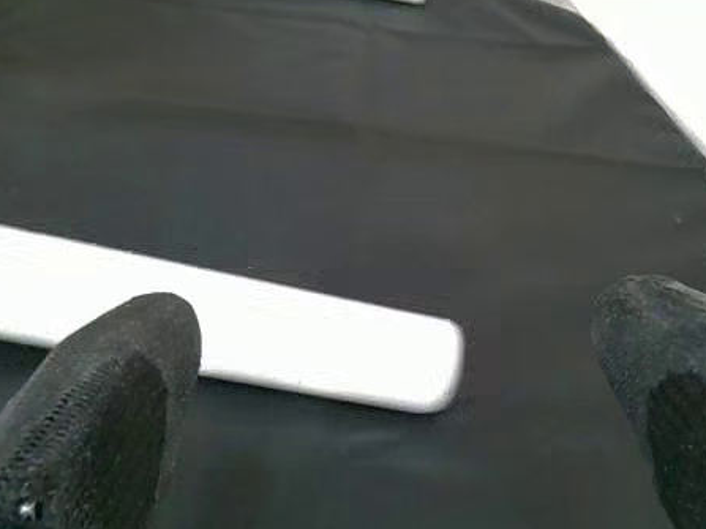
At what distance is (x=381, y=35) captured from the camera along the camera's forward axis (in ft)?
1.67

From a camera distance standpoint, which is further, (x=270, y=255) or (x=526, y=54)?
(x=526, y=54)

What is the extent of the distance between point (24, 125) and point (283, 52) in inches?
7.55

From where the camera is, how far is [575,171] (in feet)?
1.19

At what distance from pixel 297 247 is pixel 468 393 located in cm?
9.7

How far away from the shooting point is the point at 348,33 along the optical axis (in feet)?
1.65

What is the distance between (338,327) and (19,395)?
0.494ft

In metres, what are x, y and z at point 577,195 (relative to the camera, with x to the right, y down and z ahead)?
(0.120, -0.037, 0.342)

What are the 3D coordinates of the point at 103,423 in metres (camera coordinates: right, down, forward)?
(-0.027, 0.017, 0.069)

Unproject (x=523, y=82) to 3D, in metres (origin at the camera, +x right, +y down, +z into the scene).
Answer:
(0.125, -0.133, 0.465)

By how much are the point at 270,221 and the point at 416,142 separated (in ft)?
0.39

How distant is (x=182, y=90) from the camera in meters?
0.38

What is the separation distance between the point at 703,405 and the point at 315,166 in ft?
0.89

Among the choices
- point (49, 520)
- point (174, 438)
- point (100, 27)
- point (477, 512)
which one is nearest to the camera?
point (49, 520)

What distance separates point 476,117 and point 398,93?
0.176ft

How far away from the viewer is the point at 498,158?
1.184 feet

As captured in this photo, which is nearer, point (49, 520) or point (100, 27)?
point (49, 520)

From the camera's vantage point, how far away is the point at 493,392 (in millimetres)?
220

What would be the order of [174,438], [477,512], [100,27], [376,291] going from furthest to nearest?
[100,27] > [376,291] > [477,512] > [174,438]

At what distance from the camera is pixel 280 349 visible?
0.690 feet

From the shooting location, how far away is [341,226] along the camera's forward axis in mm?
288

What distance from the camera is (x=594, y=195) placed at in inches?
13.59

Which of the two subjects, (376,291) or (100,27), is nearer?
(376,291)
